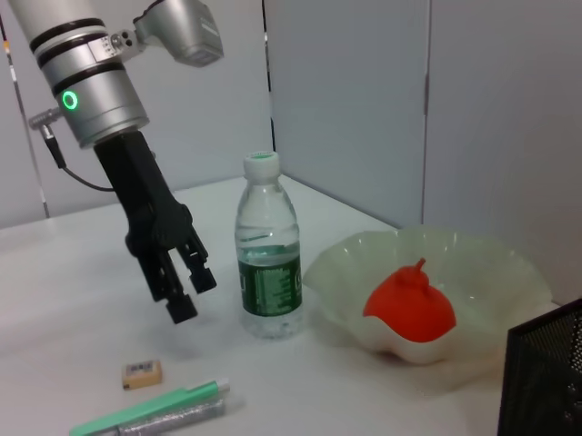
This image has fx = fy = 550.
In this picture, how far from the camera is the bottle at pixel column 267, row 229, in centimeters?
~49.1 cm
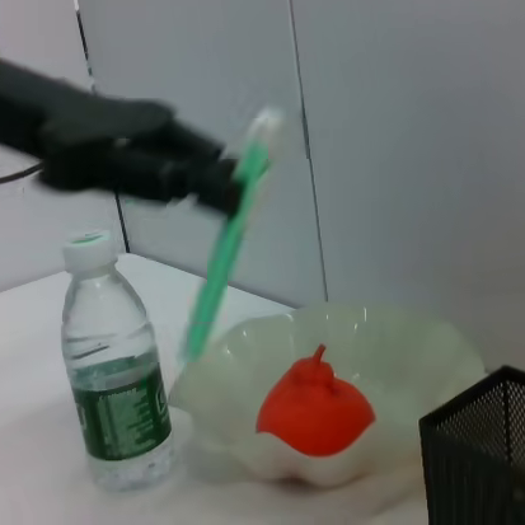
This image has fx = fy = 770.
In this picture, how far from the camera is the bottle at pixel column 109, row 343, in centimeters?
~50.3 cm
